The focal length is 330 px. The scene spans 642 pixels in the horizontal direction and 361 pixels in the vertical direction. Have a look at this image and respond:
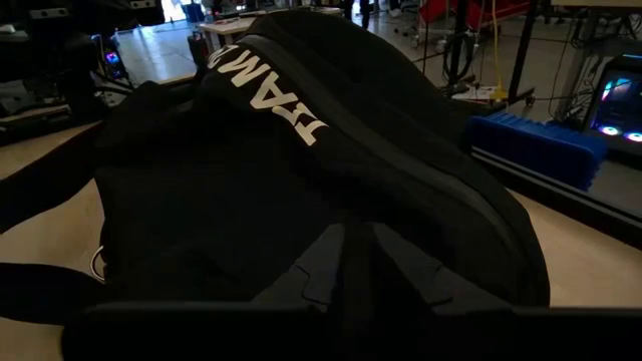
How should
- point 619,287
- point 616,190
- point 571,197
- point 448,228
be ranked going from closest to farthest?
point 448,228, point 619,287, point 571,197, point 616,190

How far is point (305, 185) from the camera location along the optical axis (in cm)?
22.8

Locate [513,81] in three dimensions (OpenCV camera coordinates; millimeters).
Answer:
(1421, -748, 2410)

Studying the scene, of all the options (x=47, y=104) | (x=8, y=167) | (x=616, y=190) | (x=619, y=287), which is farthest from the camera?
(x=616, y=190)

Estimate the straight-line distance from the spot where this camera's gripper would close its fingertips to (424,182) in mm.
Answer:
95

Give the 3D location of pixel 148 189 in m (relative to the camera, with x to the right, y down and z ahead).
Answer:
(-0.136, 0.006, 0.254)

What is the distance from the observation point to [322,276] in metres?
0.068

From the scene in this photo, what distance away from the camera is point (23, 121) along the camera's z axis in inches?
22.33

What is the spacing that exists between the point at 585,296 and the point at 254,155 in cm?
26.8

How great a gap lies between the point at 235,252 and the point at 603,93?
250.0 centimetres

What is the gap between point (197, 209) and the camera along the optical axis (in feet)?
0.770

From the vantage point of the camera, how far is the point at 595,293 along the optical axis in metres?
0.237

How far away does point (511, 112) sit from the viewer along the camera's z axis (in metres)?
2.322

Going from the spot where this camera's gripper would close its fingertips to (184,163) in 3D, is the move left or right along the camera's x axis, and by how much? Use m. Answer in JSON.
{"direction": "left", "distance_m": 0.127}

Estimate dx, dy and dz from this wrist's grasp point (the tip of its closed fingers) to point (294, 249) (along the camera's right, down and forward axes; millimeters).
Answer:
(-28, 23, 91)

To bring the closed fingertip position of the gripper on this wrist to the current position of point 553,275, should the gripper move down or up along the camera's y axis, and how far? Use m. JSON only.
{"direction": "down", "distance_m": 0.055}

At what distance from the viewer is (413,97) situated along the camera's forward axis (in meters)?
0.257

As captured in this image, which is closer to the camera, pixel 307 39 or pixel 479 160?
pixel 307 39

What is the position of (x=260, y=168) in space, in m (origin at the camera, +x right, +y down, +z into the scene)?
(-0.047, -0.010, 0.247)

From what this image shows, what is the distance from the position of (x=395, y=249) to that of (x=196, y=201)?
7.62 inches

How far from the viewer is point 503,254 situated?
0.155 m

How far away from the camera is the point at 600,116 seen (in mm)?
1962

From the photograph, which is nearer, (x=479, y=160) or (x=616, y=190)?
(x=479, y=160)

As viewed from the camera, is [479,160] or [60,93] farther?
[60,93]

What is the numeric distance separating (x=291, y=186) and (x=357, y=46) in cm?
13.8

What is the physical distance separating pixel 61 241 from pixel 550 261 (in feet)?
1.517

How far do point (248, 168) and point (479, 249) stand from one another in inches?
6.65
